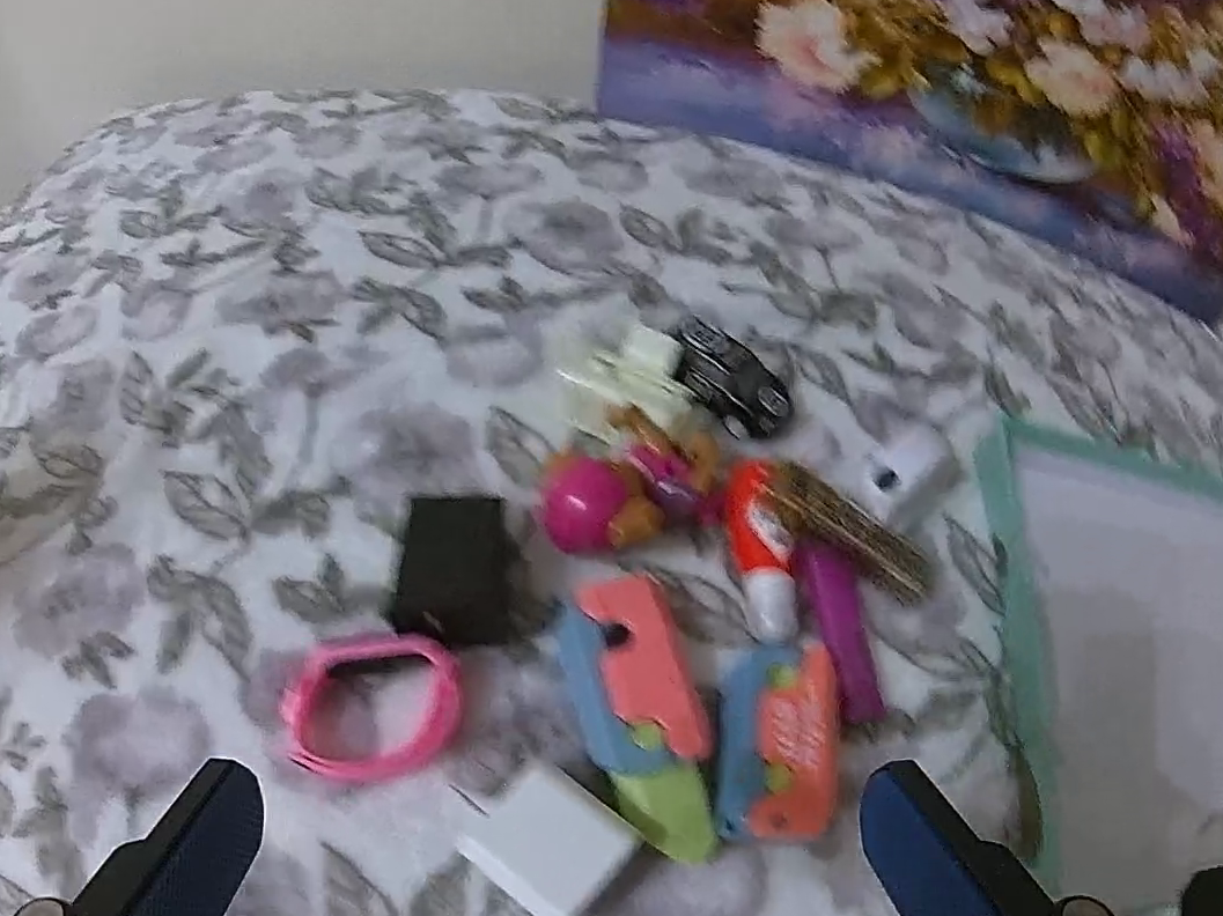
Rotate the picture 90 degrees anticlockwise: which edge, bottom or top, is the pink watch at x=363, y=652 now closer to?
bottom
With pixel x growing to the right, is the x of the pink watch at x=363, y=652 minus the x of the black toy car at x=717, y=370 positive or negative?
negative
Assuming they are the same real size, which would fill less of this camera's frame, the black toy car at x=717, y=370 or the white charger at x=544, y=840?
the black toy car
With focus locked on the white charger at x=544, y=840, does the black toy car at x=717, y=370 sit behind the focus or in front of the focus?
behind the focus
